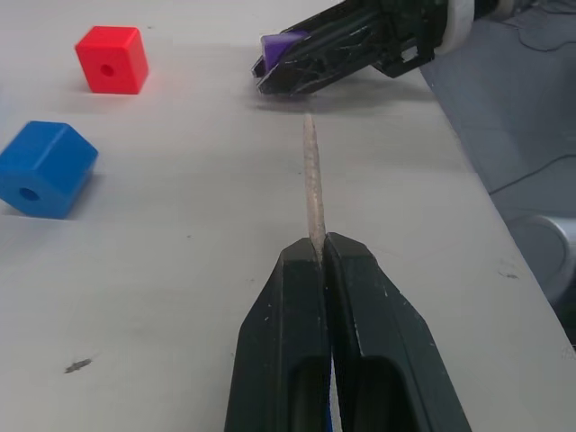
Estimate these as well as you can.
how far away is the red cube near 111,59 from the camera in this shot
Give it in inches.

That's 7.7 in.

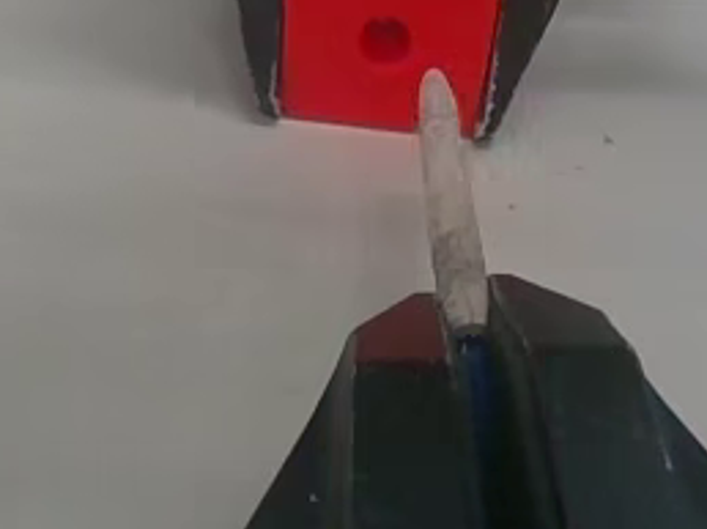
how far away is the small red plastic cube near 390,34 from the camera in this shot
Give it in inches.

That's 6.1 in.

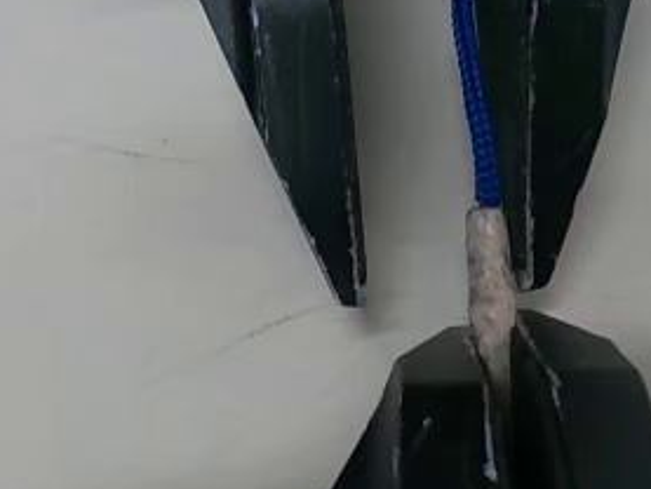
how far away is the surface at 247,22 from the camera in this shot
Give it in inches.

That's 3.5 in.

